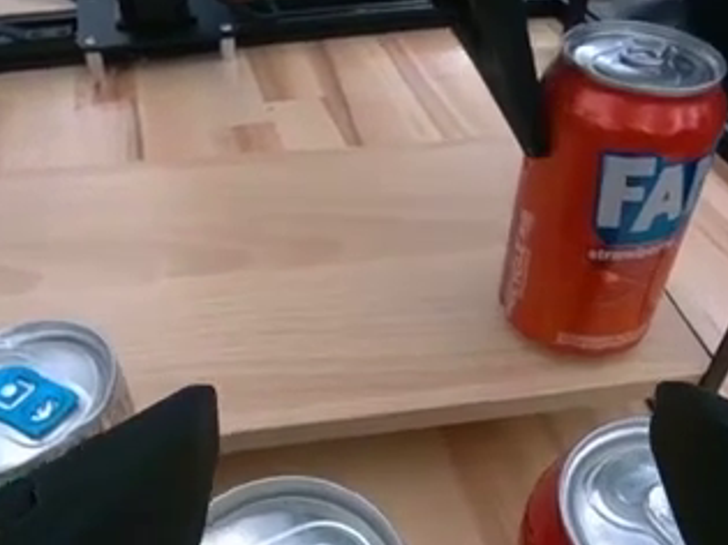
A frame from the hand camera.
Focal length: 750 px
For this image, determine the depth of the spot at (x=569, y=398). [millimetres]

301

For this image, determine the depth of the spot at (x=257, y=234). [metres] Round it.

0.37

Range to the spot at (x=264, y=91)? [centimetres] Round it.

58

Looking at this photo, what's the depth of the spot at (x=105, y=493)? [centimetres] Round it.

7

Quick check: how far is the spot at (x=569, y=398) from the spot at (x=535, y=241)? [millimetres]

67

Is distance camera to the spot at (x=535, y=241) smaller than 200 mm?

no

